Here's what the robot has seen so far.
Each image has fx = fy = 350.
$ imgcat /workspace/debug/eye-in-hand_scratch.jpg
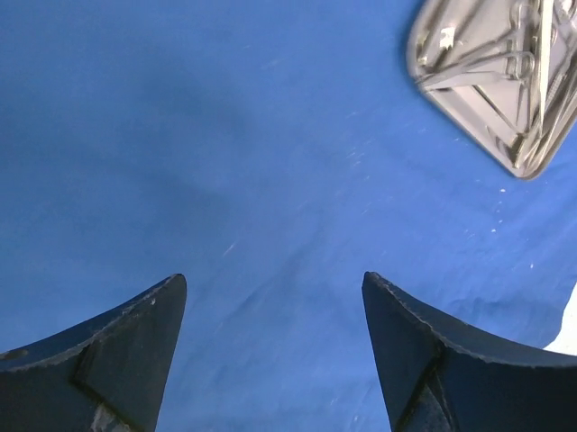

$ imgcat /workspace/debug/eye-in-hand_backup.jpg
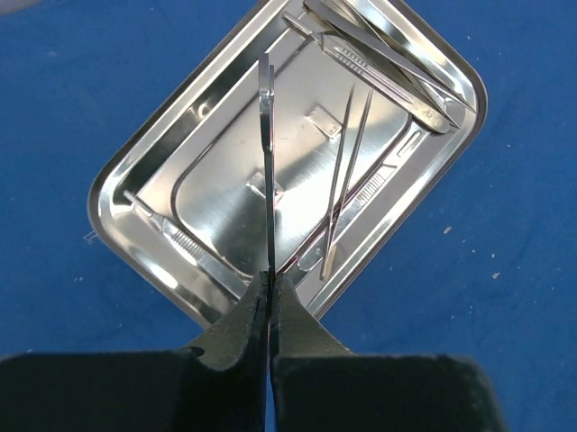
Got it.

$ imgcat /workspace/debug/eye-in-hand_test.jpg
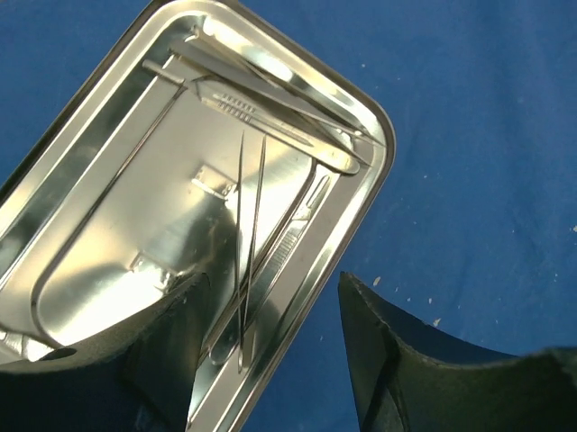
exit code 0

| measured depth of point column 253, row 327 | 7.6 inches. |
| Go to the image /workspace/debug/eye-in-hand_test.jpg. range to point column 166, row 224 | 7.5 inches. |
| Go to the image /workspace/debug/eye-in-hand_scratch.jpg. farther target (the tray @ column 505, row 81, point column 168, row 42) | The tray @ column 505, row 81. |
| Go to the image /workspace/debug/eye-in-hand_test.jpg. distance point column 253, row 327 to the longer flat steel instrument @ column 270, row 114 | 4.8 inches. |
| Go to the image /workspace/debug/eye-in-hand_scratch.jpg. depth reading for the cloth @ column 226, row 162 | 9.1 inches. |
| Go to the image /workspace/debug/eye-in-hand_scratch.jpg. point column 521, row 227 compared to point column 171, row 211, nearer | Point column 171, row 211. |
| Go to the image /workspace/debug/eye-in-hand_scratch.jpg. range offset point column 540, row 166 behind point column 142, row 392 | 10.9 inches. |
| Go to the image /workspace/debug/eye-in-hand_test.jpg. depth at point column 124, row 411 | 2.7 inches. |
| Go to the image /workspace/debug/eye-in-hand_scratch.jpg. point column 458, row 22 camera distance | 10.5 inches. |
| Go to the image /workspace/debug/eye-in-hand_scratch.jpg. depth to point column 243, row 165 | 9.4 inches. |
